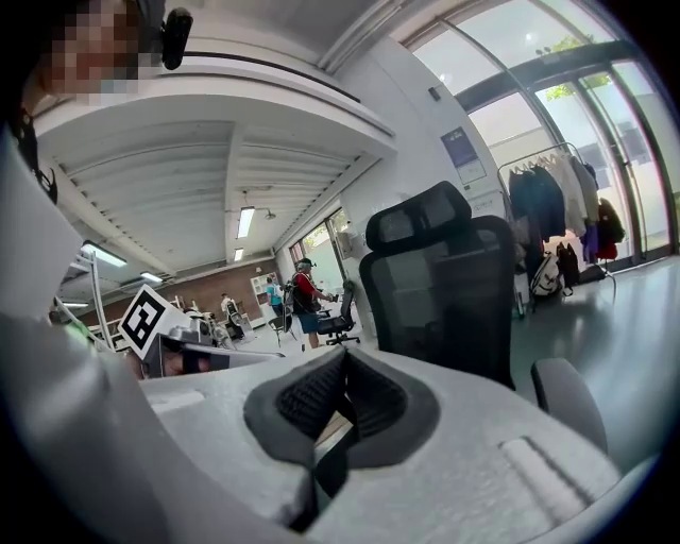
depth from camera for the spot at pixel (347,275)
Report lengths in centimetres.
271.9
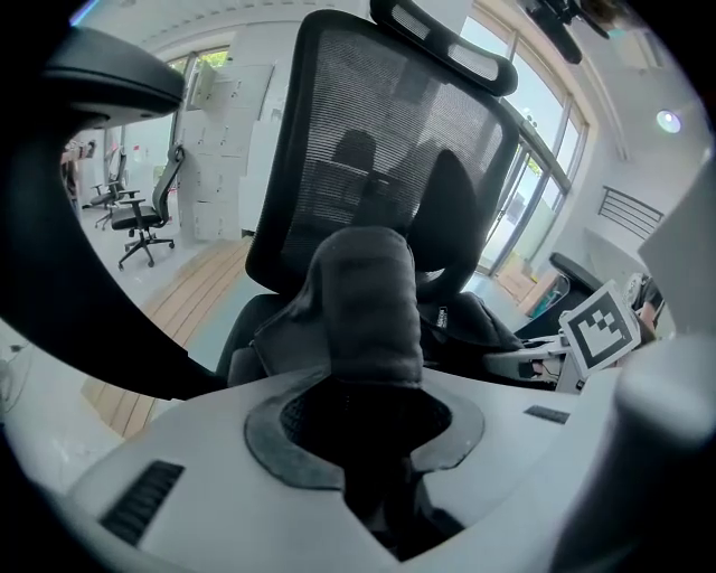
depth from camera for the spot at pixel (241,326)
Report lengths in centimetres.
22.5
